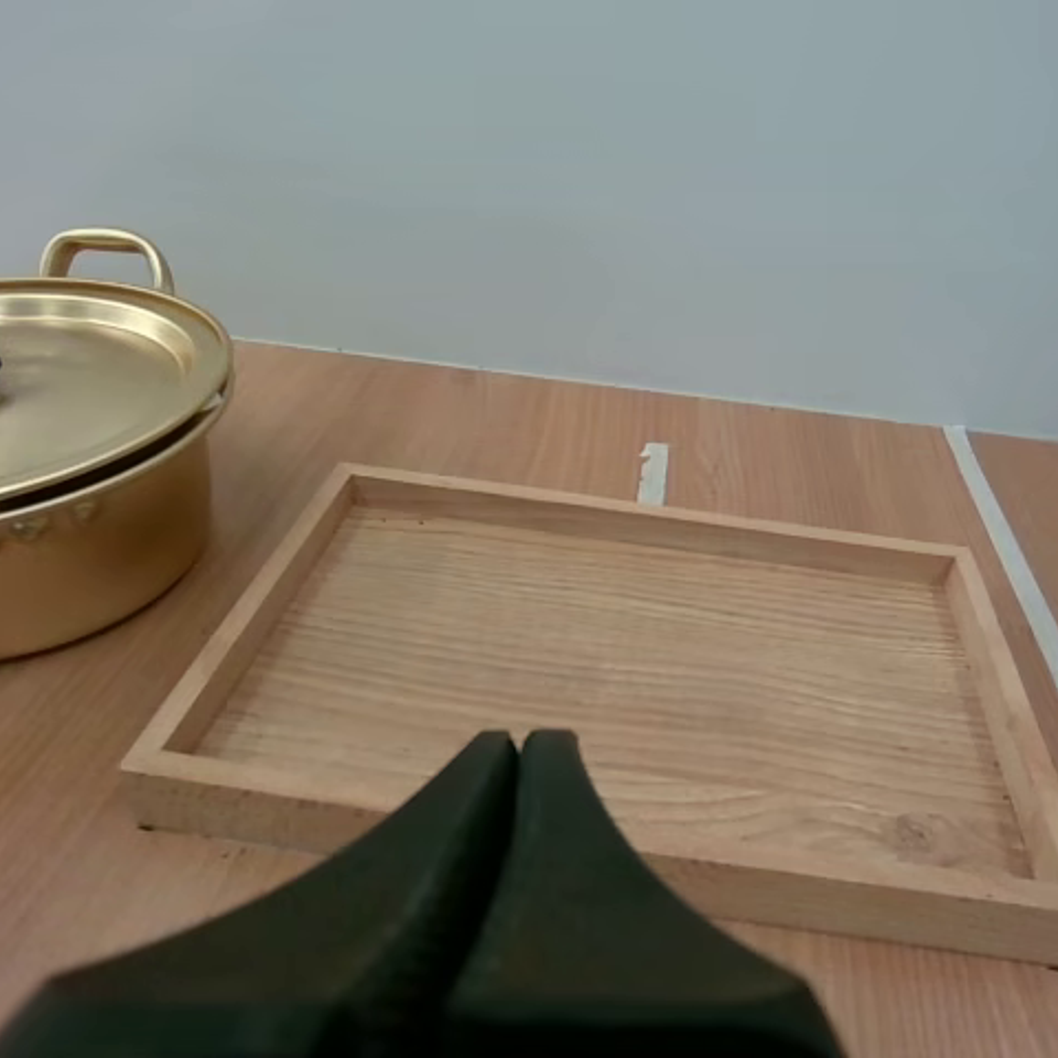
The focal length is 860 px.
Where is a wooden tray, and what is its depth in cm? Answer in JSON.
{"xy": [799, 706], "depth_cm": 28.7}
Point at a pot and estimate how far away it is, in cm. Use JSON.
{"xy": [69, 402], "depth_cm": 27.8}
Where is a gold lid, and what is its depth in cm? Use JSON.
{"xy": [109, 362], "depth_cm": 30.6}
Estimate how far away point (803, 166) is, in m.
0.407
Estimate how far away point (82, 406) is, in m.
0.278
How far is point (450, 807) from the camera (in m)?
0.088
